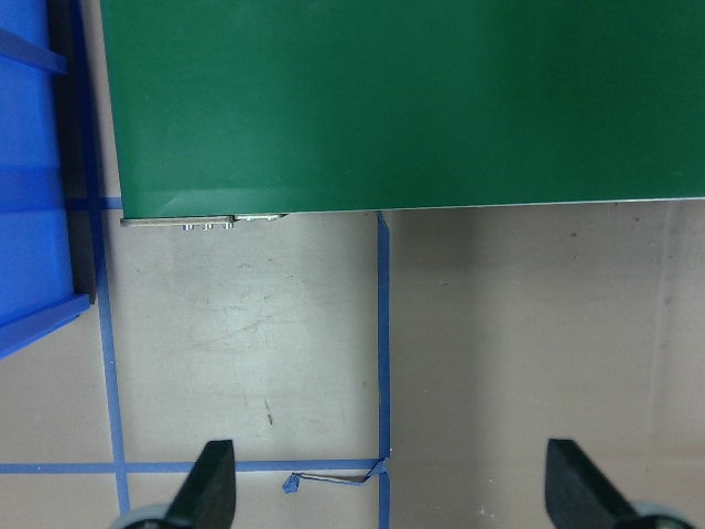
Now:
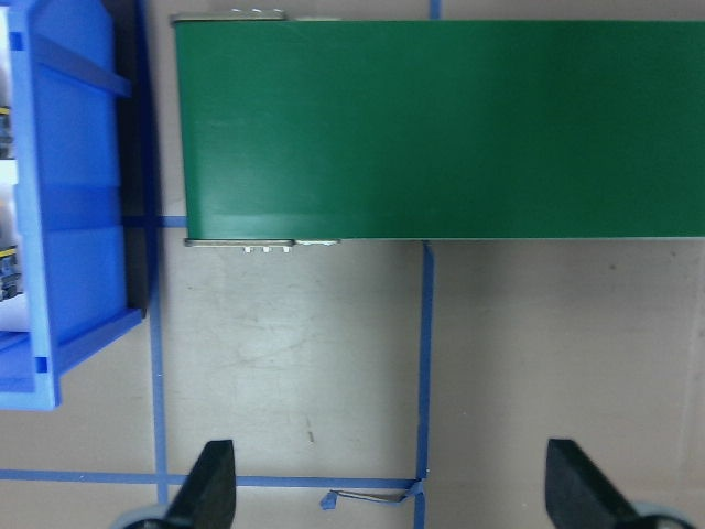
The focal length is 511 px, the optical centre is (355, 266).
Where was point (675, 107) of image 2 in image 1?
[624, 62]
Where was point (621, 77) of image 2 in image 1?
[567, 32]
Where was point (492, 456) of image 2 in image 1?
[457, 433]
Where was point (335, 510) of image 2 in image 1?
[298, 493]
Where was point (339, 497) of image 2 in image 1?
[302, 480]
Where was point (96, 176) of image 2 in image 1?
[28, 156]
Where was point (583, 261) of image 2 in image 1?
[542, 230]
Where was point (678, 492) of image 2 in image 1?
[648, 463]
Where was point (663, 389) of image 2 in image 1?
[630, 359]
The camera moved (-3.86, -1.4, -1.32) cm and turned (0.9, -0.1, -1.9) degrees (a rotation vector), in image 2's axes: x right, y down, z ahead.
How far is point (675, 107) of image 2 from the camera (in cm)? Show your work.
Match in image 1: (624, 62)
Lens distortion: small
Without the rotation = (624, 62) rotated by (-0.9, 0.1, 1.9) degrees = (630, 80)
Shift in x = 630 - 675 = -45 px
Pixels from centre = 630 - 355 = 275 px
Depth = (focal length × move right - pixels from centre × move ahead) / shift = (511 × (-3.86) - 275 × (-1.32)) / (-45) = (-1972.46 - (-363)) / (-45) = -1609.46 / (-45) = 35.8 cm
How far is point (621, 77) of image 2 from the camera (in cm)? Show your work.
Match in image 1: (567, 32)
Lens distortion: small
Without the rotation = (567, 32) rotated by (-0.9, 0.1, 1.9) degrees = (574, 49)
Shift in x = 574 - 621 = -47 px
Pixels from centre = 574 - 355 = 219 px
Depth = (focal length × move right - pixels from centre × move ahead) / shift = (511 × (-3.86) - 219 × (-1.32)) / (-47) = (-1972.46 - (-289.08)) / (-47) = -1683.38 / (-47) = 35.8 cm
